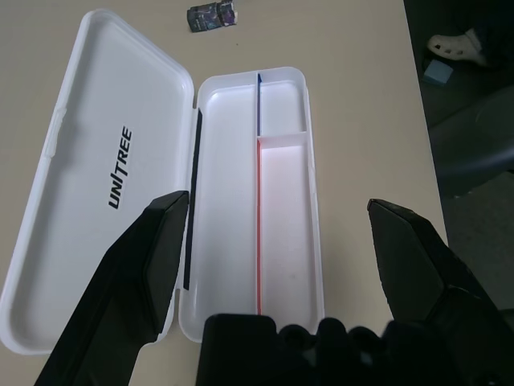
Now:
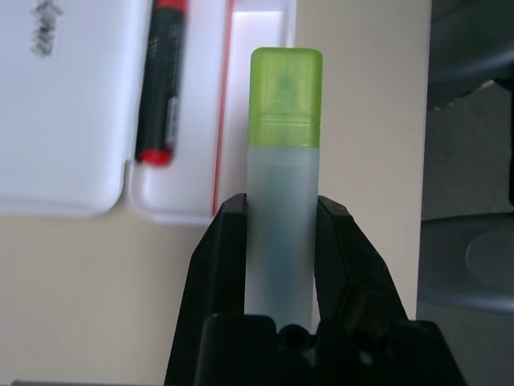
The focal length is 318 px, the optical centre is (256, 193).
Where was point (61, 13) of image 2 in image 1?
[126, 174]
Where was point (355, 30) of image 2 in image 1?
[368, 155]
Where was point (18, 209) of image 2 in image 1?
hidden
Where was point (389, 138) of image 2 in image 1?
hidden
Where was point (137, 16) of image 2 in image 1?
[183, 162]
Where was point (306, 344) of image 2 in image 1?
on the gripper
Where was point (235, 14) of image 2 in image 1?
[264, 152]
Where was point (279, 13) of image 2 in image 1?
[300, 148]
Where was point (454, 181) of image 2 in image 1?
[493, 260]
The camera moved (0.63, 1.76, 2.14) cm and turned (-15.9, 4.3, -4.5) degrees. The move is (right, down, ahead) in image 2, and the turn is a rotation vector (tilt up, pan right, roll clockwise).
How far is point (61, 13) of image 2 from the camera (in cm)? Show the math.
Match in image 1: (126, 174)
Lens distortion: small
Corrected for the turn = (126, 174) rotated by (15.9, -4.3, 4.5) degrees = (93, 67)
Parallax in y = 67 - 13 = 54 px
Pixels from centre = 67 - 193 = -126 px
Depth = (focal length · move down - pixels from centre · move ahead) / parallax = (318 · 1.76 - (-126) · 2.14) / 54 = (559.68 - (-269.64)) / 54 = 829.32 / 54 = 15.4 cm
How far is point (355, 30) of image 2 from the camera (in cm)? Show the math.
Match in image 1: (368, 155)
Lens distortion: small
Corrected for the turn = (368, 155) rotated by (15.9, -4.3, 4.5) degrees = (355, 71)
Parallax in y = 71 - 30 = 41 px
Pixels from centre = 71 - 193 = -122 px
Depth = (focal length · move down - pixels from centre · move ahead) / parallax = (318 · 1.76 - (-122) · 2.14) / 41 = (559.68 - (-261.08)) / 41 = 820.76 / 41 = 20.0 cm
